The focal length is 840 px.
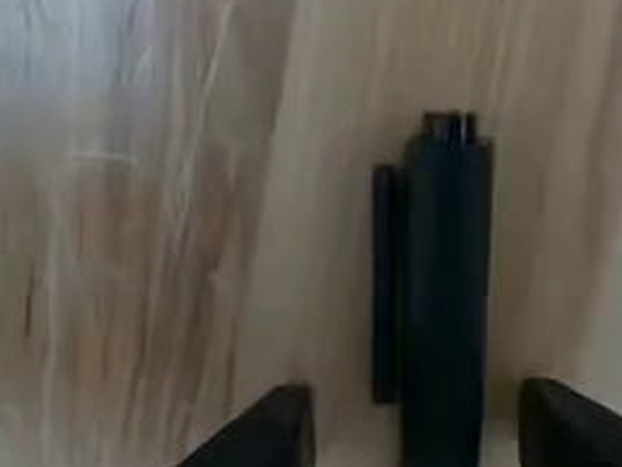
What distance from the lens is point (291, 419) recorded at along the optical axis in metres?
0.094

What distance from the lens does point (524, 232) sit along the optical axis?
103 millimetres

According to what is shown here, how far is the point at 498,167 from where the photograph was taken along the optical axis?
0.101m

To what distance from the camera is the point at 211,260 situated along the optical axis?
10.1 centimetres

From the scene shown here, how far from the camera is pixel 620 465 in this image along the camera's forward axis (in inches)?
3.05

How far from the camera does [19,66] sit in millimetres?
95

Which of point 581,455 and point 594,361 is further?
point 594,361

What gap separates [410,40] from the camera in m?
0.097

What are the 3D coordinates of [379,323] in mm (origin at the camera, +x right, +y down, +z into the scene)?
(8, 11, 102)

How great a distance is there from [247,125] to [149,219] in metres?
0.016

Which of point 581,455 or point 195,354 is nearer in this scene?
point 581,455

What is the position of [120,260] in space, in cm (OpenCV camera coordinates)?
(-2.3, 0.3, 10.1)

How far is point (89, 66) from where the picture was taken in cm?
9.6

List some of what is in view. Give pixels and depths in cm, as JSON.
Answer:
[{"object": "black pen", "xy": [439, 395], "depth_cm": 10.0}]

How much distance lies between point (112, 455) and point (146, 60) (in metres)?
0.049

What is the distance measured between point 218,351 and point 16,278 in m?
0.026

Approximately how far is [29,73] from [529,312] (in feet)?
0.217
